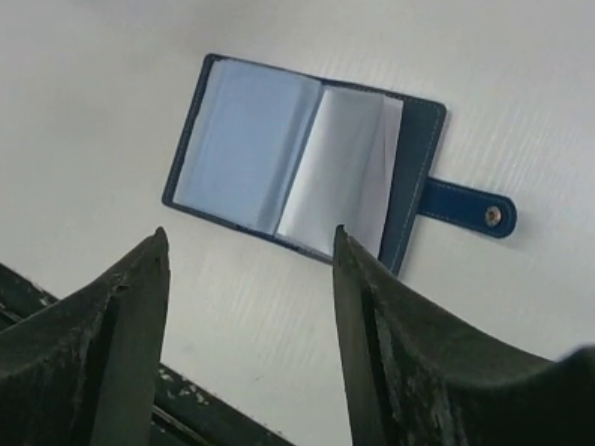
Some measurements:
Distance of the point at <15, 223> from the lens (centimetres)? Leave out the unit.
42.8
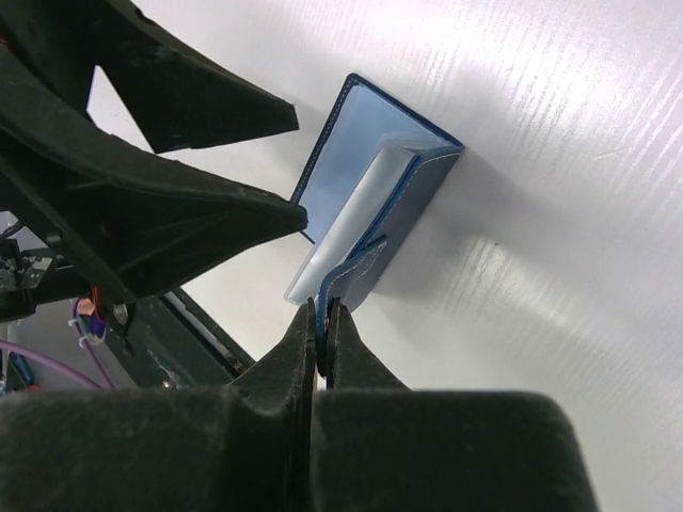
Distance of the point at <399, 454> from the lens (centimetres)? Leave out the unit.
3.1
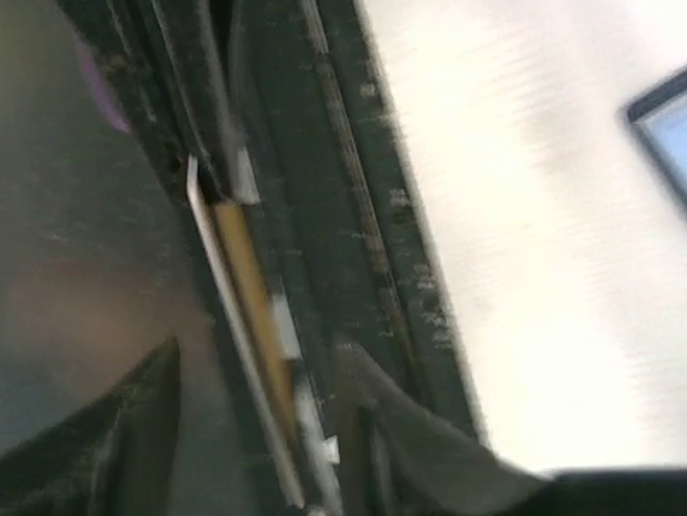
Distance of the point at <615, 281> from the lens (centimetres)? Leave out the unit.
31.7
